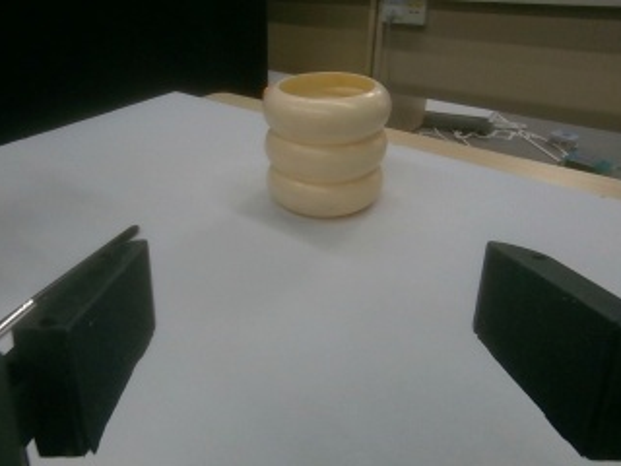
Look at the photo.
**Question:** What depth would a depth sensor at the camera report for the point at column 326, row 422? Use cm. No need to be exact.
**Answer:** 21 centimetres.

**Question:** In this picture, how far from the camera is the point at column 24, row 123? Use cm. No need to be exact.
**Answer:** 71 centimetres.

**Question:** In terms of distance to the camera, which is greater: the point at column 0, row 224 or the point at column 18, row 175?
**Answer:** The point at column 18, row 175.

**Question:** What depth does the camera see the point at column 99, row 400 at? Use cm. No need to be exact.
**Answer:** 7 centimetres.

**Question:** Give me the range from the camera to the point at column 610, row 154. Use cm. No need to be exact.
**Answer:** 200 centimetres.

